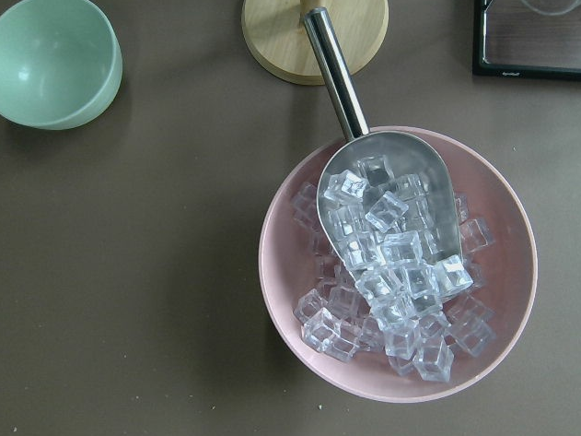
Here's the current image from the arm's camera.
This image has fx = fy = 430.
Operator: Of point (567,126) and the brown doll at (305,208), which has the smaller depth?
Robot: no brown doll in this image
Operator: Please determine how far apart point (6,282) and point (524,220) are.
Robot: roughly 0.469 m
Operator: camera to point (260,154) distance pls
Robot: roughly 0.425 m
